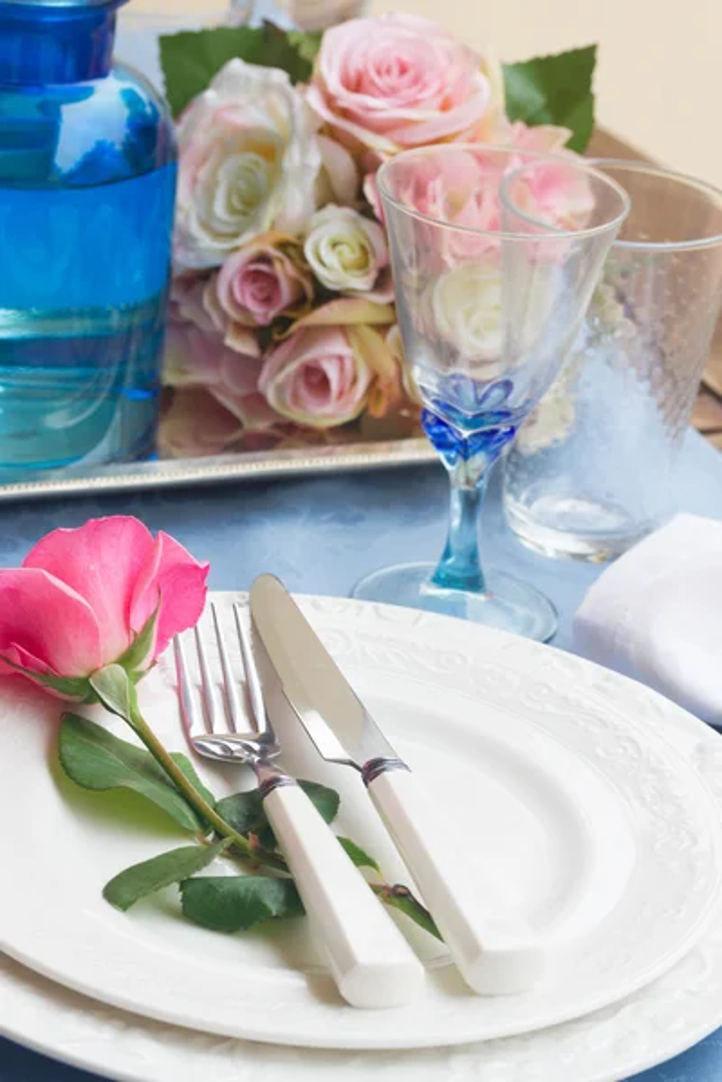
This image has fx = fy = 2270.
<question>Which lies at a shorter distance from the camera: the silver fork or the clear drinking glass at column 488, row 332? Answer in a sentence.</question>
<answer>Weighing the silver fork against the clear drinking glass at column 488, row 332 for camera distance, the nearer is the silver fork.</answer>
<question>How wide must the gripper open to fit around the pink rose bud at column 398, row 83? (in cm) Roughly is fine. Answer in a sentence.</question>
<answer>The real-world width of the pink rose bud at column 398, row 83 is close to 7 cm.</answer>
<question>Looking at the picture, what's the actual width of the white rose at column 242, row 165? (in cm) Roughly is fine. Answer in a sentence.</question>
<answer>The breadth of the white rose at column 242, row 165 is about 6 cm.</answer>
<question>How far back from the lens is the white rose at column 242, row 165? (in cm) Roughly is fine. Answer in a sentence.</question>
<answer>Seen from the camera, the white rose at column 242, row 165 lies at a depth of 93 cm.</answer>
